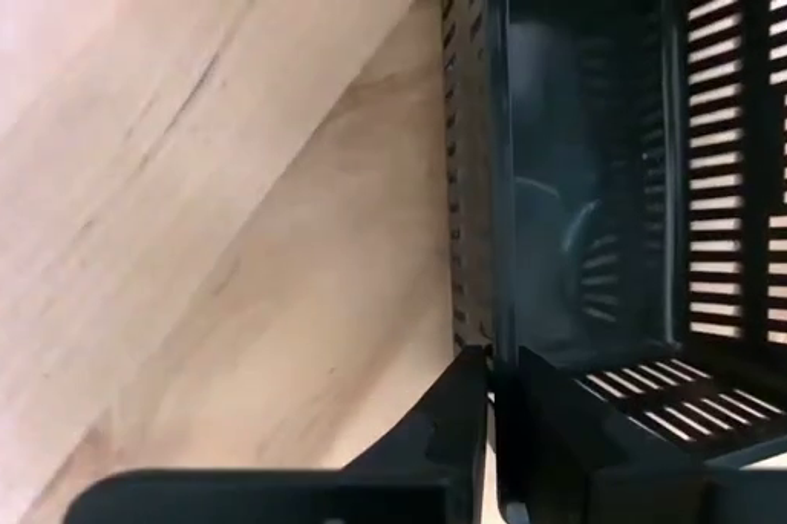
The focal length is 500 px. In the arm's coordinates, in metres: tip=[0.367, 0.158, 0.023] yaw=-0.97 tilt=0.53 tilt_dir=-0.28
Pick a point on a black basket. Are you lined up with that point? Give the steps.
Black basket: pixel (660, 121)
Going straight down, the gripper lands at: (442, 342)
Offset right in the picture ≈ 0.077 m
Offset up in the picture ≈ 0.070 m
Picture right, in the arm's axes = (cos(yaw), sin(yaw)) = (cos(-0.97), sin(-0.97)) = (0.565, -0.825)
Picture up, in the arm's axes = (-sin(yaw), cos(yaw)) = (0.825, 0.565)
Move = offset right * picture right + offset up * picture up = 0.077 * (0.565, -0.825) + 0.070 * (0.825, 0.565) = (0.101, -0.024) m
Target = tip + move = (0.367, 0.158) + (0.101, -0.024) = (0.468, 0.134) m
Length of the move = sqrt(0.101^2 + (-0.024)^2) = 0.104 m
Lined up (within 0.02 m)? 0.104 >= 0.02, so no
